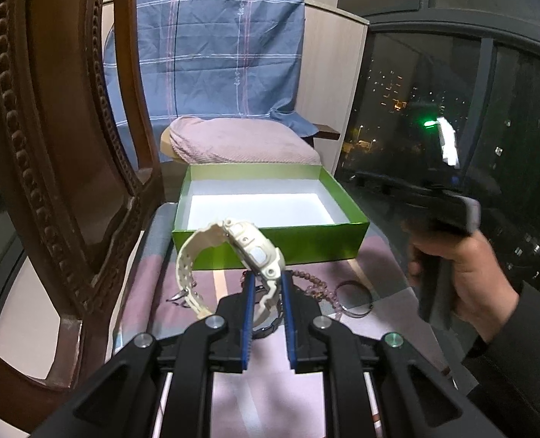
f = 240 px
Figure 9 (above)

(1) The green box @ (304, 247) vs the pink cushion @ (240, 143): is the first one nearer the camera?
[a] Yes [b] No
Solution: a
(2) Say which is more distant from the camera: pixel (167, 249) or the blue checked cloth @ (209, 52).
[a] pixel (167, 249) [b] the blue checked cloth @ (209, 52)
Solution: b
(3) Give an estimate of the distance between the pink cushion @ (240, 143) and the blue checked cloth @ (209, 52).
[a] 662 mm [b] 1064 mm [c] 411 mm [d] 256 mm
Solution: a
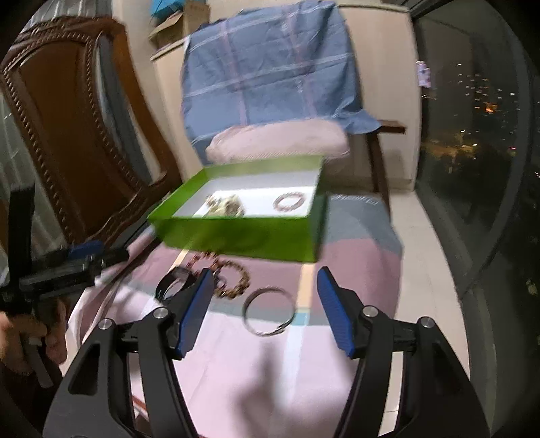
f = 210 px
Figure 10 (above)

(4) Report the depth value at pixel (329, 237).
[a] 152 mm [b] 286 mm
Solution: b
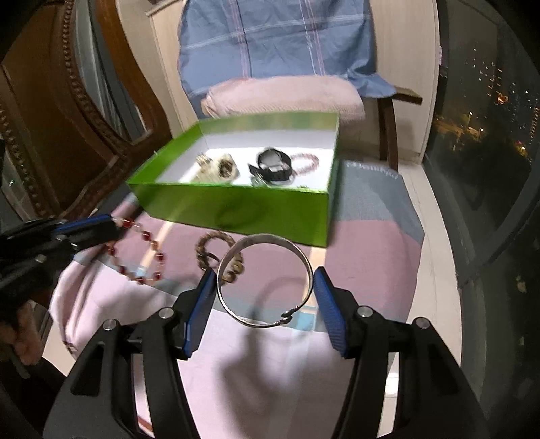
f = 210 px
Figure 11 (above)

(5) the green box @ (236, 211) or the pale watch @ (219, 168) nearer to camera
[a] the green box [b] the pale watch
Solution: a
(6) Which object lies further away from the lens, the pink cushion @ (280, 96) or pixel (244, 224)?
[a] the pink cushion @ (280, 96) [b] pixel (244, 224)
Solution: a
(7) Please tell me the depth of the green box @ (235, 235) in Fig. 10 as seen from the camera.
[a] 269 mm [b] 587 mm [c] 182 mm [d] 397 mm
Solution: a
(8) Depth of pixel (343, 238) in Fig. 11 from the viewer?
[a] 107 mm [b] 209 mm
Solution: b
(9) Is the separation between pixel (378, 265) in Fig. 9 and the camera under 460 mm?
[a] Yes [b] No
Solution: a
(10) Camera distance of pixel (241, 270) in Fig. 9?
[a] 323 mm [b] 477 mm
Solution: a
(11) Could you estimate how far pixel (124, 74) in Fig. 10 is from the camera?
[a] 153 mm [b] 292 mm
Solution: b
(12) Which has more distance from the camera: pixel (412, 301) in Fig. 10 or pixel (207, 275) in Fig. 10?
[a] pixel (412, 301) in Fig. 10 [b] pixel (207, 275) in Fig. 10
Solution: a
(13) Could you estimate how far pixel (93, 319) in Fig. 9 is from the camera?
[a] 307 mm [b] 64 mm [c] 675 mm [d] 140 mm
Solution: d
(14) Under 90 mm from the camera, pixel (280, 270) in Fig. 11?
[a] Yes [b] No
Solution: b
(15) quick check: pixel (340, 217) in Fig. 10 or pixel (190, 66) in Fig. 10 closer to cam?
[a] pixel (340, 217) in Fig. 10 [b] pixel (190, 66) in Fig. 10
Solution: a
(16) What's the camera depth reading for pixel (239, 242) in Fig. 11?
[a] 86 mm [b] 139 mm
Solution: b
